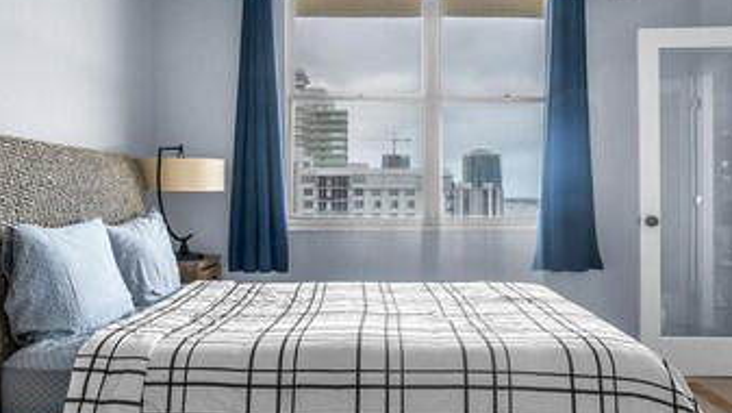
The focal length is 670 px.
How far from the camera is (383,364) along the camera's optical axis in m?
2.02

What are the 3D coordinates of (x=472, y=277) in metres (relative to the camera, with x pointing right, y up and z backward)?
(0.72, -0.48, -4.53)

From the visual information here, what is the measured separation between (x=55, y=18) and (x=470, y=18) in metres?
2.65

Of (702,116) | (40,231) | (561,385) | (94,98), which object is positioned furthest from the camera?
(702,116)

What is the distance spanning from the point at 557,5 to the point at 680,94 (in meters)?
0.98

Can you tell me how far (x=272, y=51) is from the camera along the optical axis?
440 cm

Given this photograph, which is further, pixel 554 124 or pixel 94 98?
pixel 554 124

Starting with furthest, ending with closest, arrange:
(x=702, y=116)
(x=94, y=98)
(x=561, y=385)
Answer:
(x=702, y=116) > (x=94, y=98) > (x=561, y=385)

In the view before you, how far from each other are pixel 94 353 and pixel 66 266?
43 centimetres

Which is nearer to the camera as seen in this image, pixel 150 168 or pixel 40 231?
pixel 40 231

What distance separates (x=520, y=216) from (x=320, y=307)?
2209mm

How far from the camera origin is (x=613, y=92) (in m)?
4.49

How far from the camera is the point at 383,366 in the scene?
2.02 metres

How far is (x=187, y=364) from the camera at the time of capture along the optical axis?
2.03 meters

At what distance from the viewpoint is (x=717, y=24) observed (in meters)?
4.33

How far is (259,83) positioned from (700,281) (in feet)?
10.2

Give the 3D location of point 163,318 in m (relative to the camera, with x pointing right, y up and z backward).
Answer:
(-0.74, -0.41, -2.53)

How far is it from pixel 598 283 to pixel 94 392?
134 inches

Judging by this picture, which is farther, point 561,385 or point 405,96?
point 405,96

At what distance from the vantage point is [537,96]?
4.60m

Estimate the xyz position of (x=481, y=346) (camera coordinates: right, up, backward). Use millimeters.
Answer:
(359, -433, -2073)

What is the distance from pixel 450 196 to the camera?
462 cm

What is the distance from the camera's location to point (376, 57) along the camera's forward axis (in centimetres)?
467
